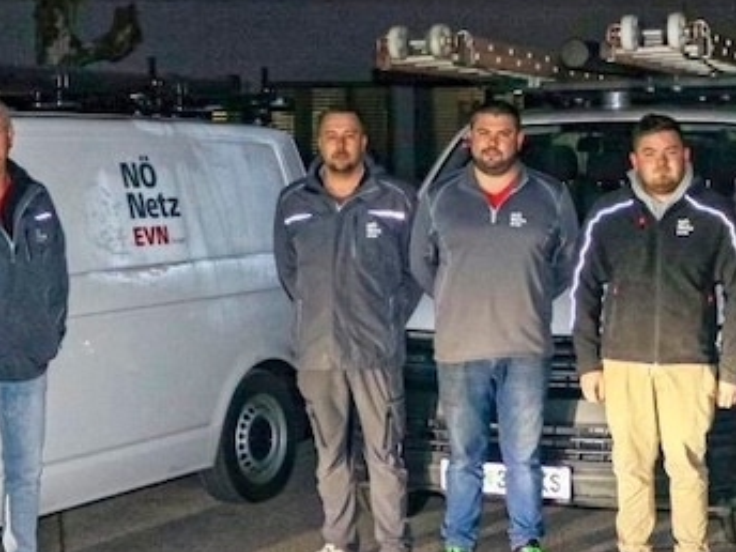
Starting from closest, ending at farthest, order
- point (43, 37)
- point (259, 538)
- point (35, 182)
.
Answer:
point (35, 182)
point (259, 538)
point (43, 37)

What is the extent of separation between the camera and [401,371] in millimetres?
7690

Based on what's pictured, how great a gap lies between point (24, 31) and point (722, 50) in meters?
16.3

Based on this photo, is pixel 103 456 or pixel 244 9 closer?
pixel 103 456

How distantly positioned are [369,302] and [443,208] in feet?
1.71

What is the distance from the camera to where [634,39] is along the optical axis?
8344mm

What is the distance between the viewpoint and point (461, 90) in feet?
82.0

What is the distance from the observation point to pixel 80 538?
8.75 meters

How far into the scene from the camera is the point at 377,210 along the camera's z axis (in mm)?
7521

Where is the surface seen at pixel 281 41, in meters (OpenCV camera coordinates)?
(-1.20, -3.25, 24.69)

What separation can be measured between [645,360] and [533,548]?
95cm

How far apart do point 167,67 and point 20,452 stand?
57.7ft

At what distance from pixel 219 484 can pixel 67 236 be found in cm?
189

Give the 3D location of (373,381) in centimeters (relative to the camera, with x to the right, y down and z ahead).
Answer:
(2, 45, 756)

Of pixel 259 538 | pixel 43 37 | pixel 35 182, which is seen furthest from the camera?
pixel 43 37

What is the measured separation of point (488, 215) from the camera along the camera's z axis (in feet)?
23.8

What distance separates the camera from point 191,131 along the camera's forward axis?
9059 millimetres

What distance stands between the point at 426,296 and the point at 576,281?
1.06 meters

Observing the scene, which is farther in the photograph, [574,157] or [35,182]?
[574,157]

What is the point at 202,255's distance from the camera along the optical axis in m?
8.81

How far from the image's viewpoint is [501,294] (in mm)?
7197

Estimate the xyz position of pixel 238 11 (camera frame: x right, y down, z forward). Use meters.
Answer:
(-1.78, -3.63, 24.48)
